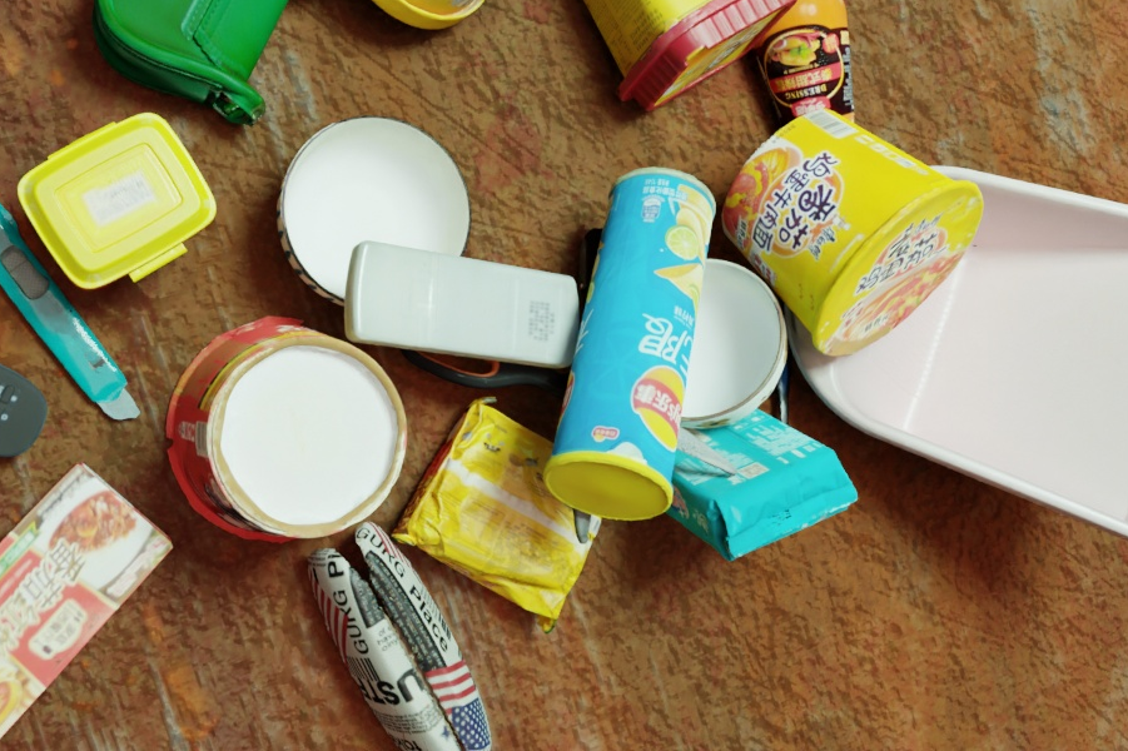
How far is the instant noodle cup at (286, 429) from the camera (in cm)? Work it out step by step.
Edge pixels: (165, 429), (408, 429)
Actual size across the view ≈ 14.0 cm
Size in pixels = 408 − 165 = 243 px
Focal length ≈ 1150 px
Distance = focal length × actual size / size in pixels = 1150 × 14.0 / 243 = 66.3 cm
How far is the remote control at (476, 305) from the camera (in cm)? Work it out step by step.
Edge pixels: (346, 290), (579, 323)
Actual size across the view ≈ 13.8 cm
Size in pixels = √((579 − 346)² + (323 − 290)²) = 235 px
Distance = focal length × actual size / size in pixels = 1150 × 13.8 / 235 = 67.5 cm
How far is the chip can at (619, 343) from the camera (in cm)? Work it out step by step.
Edge pixels: (655, 168), (604, 518)
Actual size across the view ≈ 21.1 cm
Size in pixels = √((655 − 604)² + (518 − 168)²) = 354 px
Distance = focal length × actual size / size in pixels = 1150 × 21.1 / 354 = 68.5 cm
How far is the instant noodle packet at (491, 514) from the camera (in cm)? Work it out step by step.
Edge pixels: (430, 463), (586, 557)
Actual size across the view ≈ 11.7 cm
Size in pixels = √((586 − 430)² + (557 − 463)²) = 182 px
Distance = focal length × actual size / size in pixels = 1150 × 11.7 / 182 = 73.9 cm
